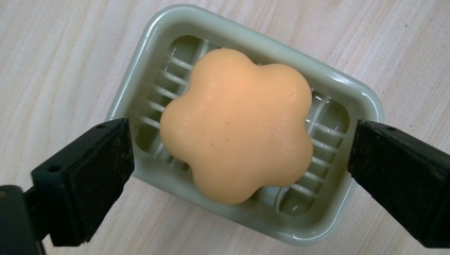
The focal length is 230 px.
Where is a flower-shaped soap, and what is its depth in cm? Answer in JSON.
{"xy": [234, 129], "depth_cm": 9.3}
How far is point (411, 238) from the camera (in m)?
0.142
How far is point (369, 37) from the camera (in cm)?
13.8
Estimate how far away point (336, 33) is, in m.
0.137
